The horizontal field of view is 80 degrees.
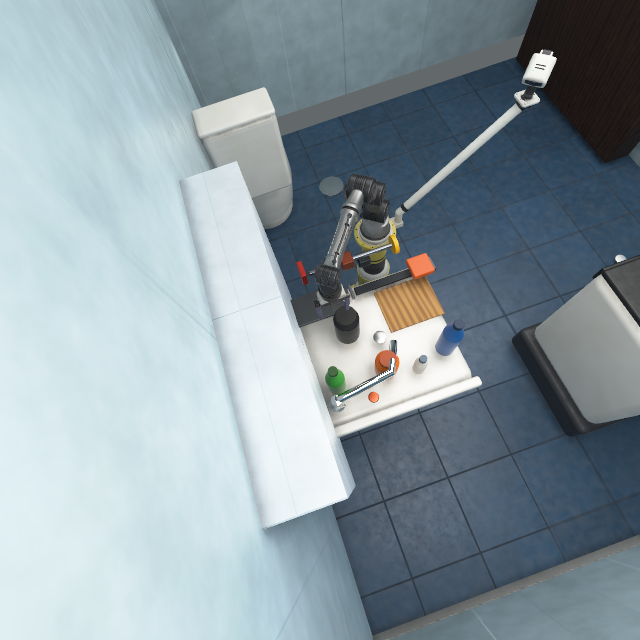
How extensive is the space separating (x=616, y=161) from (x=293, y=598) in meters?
3.282

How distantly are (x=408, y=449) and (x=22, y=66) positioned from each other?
82.68 inches

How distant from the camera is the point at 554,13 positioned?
259.4 cm

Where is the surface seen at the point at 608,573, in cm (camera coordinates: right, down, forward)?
(119.8, 105.2, 157.8)

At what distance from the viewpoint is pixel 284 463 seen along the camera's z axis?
0.749 m

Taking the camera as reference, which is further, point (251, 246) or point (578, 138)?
point (578, 138)

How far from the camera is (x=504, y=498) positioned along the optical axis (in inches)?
76.79

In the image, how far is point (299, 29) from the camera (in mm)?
2612

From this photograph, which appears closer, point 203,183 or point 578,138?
point 203,183

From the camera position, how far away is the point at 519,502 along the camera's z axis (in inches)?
76.26

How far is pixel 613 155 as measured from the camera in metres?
2.553

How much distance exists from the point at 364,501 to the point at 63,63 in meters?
2.069

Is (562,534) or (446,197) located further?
(446,197)

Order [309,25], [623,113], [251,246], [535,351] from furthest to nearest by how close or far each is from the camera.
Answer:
[309,25] > [623,113] > [535,351] > [251,246]

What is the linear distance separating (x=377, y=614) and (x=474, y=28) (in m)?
4.031

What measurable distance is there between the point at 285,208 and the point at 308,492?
2.161m

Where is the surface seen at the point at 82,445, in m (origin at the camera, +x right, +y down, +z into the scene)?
(-0.197, 0.104, 0.316)

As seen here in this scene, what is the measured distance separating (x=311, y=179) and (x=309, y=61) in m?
0.865

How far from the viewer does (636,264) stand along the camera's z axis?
56.90 inches

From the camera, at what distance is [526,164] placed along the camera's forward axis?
271.2 cm

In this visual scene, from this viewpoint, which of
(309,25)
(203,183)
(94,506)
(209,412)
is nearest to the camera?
(94,506)

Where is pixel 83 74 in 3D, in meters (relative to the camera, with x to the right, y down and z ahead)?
(-0.384, -0.398, 0.617)

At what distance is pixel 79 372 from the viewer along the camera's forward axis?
345 mm
